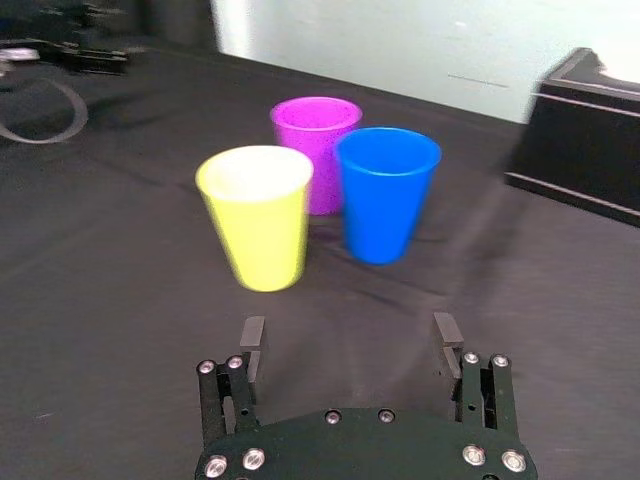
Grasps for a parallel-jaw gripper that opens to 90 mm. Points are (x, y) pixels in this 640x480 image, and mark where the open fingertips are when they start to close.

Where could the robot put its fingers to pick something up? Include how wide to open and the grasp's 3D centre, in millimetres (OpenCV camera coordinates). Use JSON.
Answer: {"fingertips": [[191, 220], [329, 202]], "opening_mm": 86, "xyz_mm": [-39, -22, 248]}

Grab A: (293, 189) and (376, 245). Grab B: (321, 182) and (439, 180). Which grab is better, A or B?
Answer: B

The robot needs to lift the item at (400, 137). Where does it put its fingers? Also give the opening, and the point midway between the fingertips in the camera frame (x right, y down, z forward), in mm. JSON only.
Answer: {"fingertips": [[320, 183], [447, 193]], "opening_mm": 86, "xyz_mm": [40, -39, 268]}

